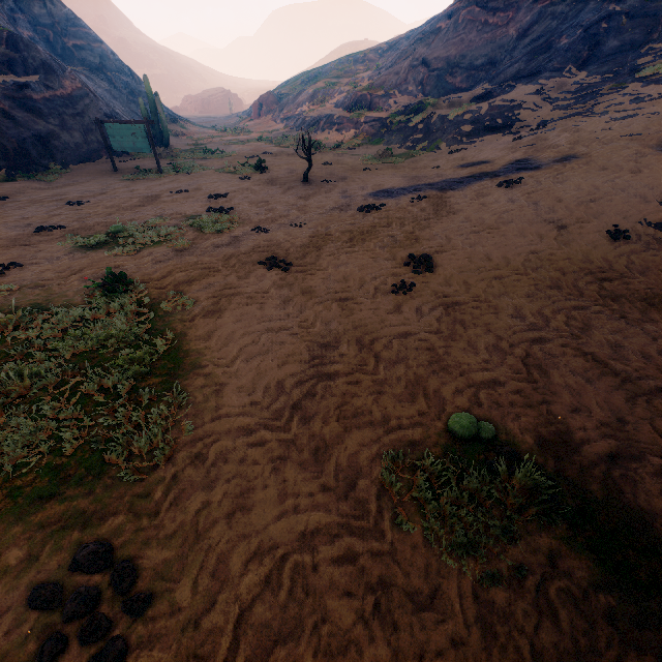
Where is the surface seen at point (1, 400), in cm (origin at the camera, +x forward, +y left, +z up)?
(387, 385, -82)

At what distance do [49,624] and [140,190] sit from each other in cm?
1417

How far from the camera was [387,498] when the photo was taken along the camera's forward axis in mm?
3035

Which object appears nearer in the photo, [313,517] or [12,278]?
[313,517]

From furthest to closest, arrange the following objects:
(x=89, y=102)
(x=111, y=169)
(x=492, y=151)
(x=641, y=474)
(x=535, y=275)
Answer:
1. (x=89, y=102)
2. (x=111, y=169)
3. (x=492, y=151)
4. (x=535, y=275)
5. (x=641, y=474)

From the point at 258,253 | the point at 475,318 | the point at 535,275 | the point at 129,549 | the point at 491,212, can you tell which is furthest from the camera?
the point at 491,212

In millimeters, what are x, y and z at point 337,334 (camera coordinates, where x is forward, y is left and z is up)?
(5113, -104, -56)

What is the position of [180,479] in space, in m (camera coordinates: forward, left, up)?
(3.21, 1.46, -1.44)

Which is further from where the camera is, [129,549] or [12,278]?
[12,278]

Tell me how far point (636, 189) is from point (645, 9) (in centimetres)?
1667

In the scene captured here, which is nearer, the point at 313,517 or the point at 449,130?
the point at 313,517

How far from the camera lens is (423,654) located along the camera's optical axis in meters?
2.17

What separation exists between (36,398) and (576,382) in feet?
22.0

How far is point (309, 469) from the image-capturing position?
3285 millimetres

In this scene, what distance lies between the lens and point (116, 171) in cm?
1647

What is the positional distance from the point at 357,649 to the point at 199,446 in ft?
7.26

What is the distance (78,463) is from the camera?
3355 millimetres

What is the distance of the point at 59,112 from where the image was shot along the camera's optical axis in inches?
691

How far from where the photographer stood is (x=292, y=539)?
2.76 m

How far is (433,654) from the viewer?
2170 mm

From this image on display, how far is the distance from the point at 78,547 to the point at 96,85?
128ft

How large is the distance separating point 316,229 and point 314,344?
4964 millimetres

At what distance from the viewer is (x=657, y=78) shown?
1247cm
